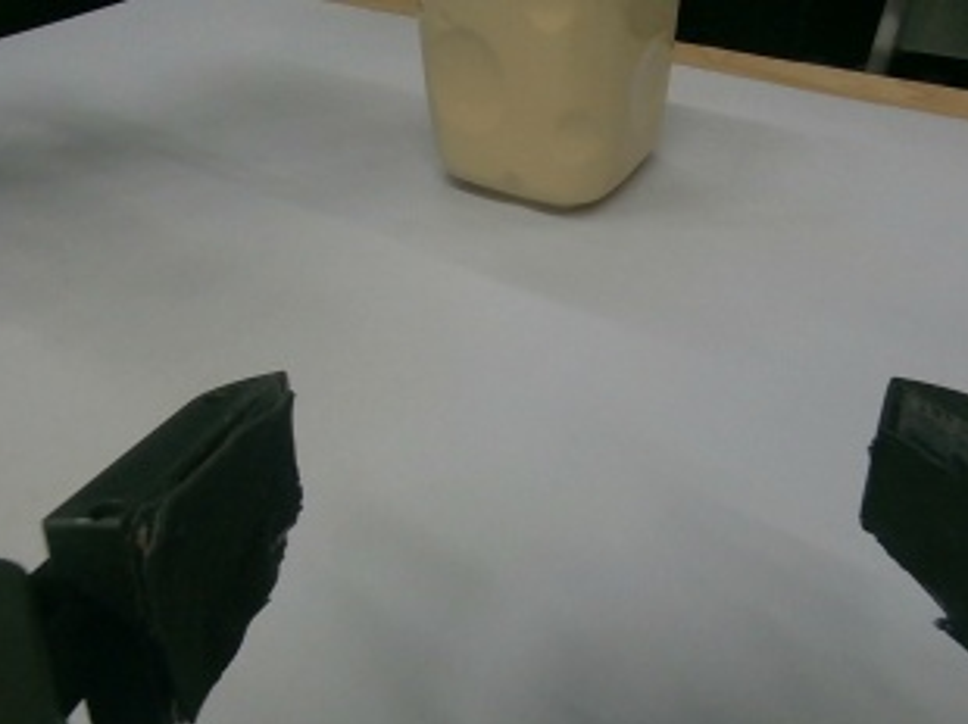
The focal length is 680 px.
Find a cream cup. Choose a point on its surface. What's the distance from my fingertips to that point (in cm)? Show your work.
Where the fingertips would meet: pixel (564, 413), depth ≈ 11.2 cm
Cream cup: pixel (548, 95), depth ≈ 23.9 cm
Forward = object depth - fingertip depth = 23.9 - 11.2 = 12.7 cm
Right of the fingertips ≈ 0.4 cm
Down from the fingertips ≈ -10.5 cm
Total distance = √(forward² + right² + down²) = √(12.7² + 0.4² + (-10.5)²) = 16.5 cm
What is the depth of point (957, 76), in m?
1.440
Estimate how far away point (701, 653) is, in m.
0.145
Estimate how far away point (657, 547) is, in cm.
16.4
